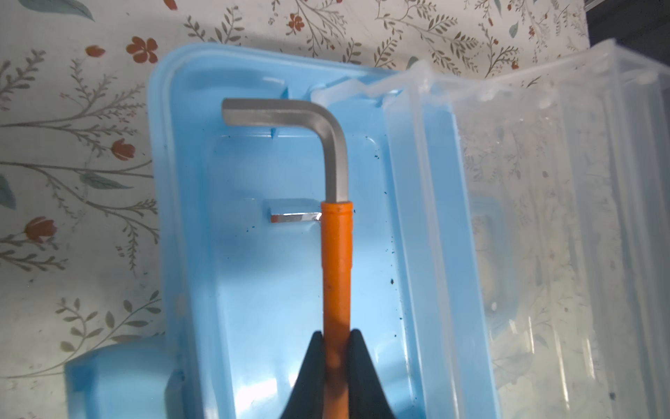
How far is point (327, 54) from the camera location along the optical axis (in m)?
0.20

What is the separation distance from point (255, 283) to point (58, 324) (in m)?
0.10

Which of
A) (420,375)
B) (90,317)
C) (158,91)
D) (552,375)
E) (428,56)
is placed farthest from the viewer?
(552,375)

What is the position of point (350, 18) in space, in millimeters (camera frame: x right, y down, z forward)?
(13, -159, 209)

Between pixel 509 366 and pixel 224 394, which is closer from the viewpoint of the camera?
pixel 224 394

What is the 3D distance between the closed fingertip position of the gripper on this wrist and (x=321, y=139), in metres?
0.07

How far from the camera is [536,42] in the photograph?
0.33 m

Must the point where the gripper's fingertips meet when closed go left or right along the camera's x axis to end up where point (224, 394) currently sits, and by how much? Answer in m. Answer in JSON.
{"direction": "left", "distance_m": 0.066}

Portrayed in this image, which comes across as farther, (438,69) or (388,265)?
(438,69)

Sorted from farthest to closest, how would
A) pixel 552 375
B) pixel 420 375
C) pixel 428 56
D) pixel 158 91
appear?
pixel 552 375
pixel 428 56
pixel 420 375
pixel 158 91

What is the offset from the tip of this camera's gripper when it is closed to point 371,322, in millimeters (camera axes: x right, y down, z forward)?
(29, 33, 93)

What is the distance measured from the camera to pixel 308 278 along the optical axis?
170 millimetres

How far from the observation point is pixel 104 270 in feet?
0.43

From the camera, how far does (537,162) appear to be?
30.3cm

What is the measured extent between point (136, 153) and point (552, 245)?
43.3 centimetres

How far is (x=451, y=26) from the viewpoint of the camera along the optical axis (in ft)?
0.85

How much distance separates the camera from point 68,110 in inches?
5.12

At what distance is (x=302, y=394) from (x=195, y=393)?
0.05 metres

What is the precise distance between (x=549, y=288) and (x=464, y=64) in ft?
0.89

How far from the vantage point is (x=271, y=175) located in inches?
6.57

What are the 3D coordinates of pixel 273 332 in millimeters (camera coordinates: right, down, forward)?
(-42, 77, 158)

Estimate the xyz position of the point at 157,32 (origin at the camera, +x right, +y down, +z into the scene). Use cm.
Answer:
(-11.4, -10.6, 15.0)

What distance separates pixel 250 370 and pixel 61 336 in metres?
0.10

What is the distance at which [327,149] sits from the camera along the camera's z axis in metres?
0.08

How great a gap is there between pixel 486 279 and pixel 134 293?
298 mm

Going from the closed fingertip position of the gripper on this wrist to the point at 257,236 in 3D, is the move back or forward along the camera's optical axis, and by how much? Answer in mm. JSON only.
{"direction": "forward", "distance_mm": 66}

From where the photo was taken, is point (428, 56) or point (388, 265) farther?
point (428, 56)
